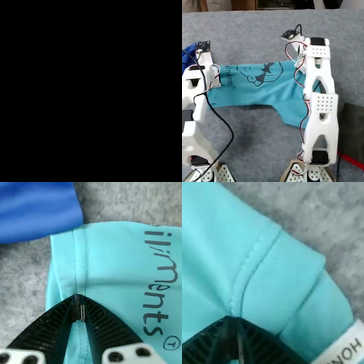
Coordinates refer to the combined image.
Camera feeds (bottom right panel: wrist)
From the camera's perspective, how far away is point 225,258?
108 millimetres

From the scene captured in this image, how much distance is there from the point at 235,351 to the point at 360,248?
0.061 metres

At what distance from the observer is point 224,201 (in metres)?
0.102

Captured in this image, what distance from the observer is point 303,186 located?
10.2 cm

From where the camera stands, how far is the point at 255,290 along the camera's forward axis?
0.113 metres

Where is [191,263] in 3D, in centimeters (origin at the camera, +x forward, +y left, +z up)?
(10.9, 2.9, 0.3)

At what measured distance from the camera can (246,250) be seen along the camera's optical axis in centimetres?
10.8

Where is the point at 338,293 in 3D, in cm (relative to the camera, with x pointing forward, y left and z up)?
(11.5, -2.4, -0.8)

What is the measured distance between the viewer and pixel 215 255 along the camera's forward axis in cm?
10.7

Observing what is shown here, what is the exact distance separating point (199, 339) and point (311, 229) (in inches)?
2.19

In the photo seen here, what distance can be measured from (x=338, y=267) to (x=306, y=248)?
14mm

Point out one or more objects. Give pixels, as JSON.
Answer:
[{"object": "white label", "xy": [346, 352]}]

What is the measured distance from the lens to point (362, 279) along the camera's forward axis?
0.381ft

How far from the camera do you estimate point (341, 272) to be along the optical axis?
114mm
